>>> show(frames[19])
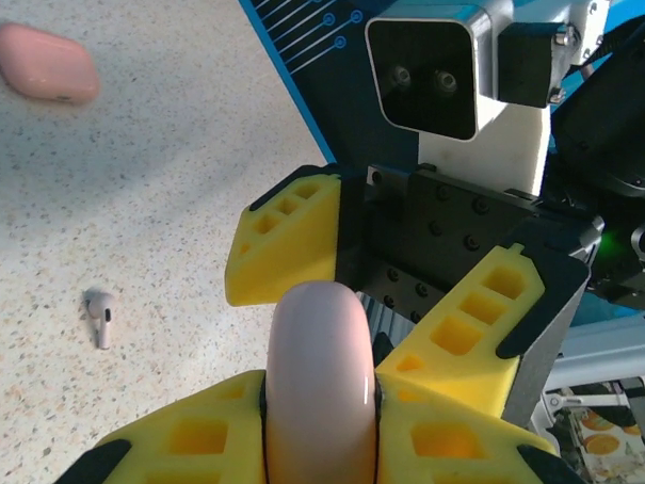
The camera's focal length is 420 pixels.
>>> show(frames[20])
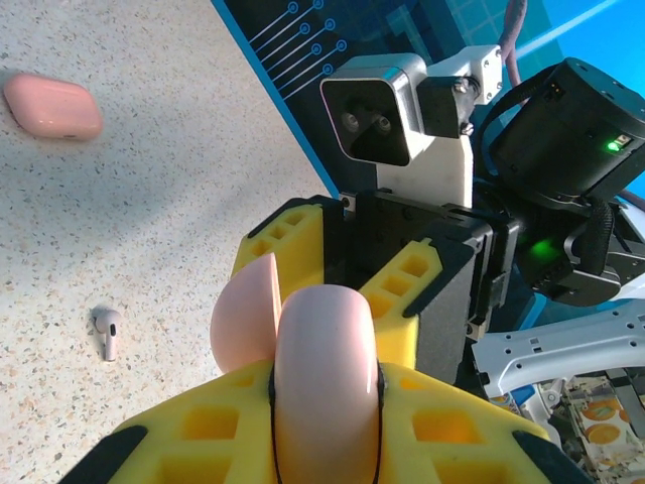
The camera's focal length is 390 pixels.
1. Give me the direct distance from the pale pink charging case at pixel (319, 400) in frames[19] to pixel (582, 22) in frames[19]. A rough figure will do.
About 136 mm apart.
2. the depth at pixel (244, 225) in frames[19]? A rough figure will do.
Close to 164 mm.
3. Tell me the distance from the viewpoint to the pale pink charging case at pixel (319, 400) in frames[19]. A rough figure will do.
Its depth is about 68 mm.
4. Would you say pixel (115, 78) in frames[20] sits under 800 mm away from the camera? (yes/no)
yes
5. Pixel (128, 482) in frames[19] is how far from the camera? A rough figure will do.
Somewhere near 57 mm.
